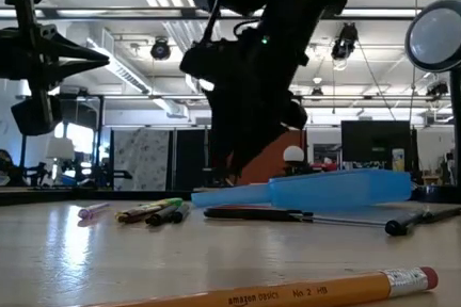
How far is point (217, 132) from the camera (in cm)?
34.3
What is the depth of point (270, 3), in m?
0.348
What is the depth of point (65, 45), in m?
0.432
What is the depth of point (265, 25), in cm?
34.4
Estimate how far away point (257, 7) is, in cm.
36.7
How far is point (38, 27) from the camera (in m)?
0.409
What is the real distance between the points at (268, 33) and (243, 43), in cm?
2.9
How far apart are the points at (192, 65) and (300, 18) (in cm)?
12.1
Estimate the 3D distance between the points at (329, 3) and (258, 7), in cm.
7.4
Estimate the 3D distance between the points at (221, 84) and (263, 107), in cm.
12.4
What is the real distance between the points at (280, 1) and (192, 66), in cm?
11.7
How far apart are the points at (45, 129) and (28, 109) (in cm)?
3.5
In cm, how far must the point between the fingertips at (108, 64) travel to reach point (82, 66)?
3.0
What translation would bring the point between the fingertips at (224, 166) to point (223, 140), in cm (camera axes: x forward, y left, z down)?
-3.2, -0.3, -2.8
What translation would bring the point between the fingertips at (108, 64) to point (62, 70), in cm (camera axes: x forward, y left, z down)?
-2.6, 4.3, 1.4
